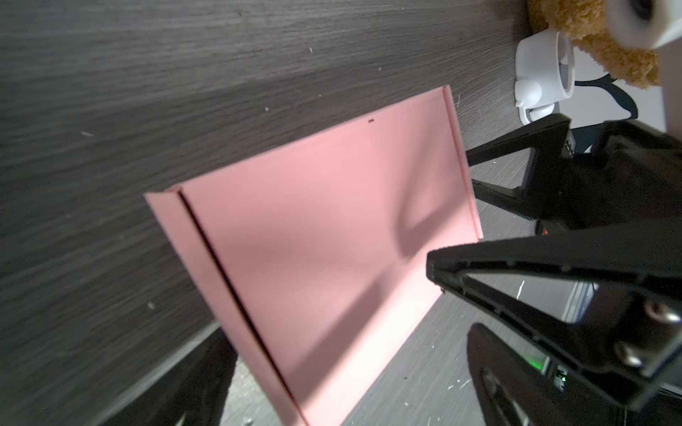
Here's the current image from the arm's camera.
Operator: the depth at the box located at (x=324, y=236)? Give it in inches.
Robot: 4
Operator: Depth order question: does the spot at (x=560, y=394) come after the spot at (x=594, y=385) going away from the camera?
Robot: No
Operator: Is the gap between the camera and the spot at (x=136, y=222) smaller than 1.7 inches?
Robot: No
Operator: Report the depth value at the spot at (x=298, y=60). Give it in inches.
Robot: 5
Operator: Please estimate how far the box located at (x=324, y=236) lies from the spot at (x=399, y=152). Give it in inches.
Robot: 2
Operator: Report the depth value at the spot at (x=73, y=20). Give it in inches.
Robot: 3
Operator: So how far away from us is the spot at (x=399, y=152) in this picture? Give it in inches.
Robot: 5
